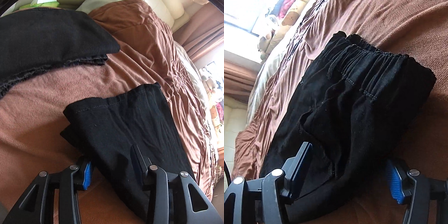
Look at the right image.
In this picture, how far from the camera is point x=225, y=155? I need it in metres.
1.107 metres.
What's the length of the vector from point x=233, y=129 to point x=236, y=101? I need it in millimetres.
515 millimetres.
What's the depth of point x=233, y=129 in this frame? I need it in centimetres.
141.1 centimetres.
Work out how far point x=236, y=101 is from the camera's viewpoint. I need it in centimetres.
173.2 centimetres.
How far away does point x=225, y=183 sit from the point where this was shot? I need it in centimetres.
91.5 centimetres.
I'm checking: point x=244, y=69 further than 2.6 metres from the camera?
No.
